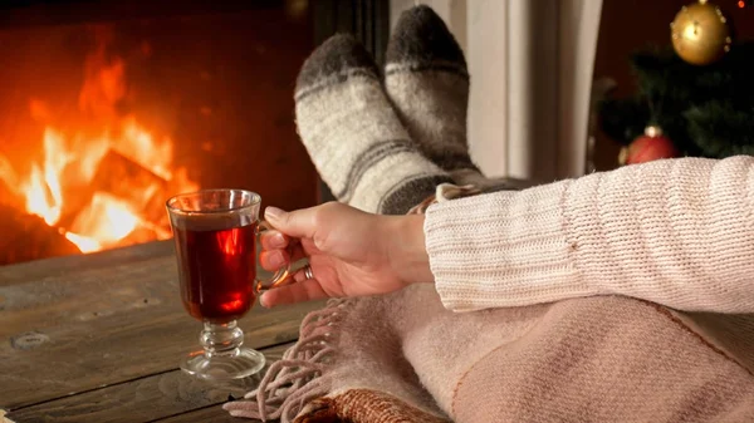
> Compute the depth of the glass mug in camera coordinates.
Approximately 1.2 meters.
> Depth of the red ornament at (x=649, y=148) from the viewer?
Approximately 1.8 meters.
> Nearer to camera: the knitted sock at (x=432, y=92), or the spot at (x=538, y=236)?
The spot at (x=538, y=236).
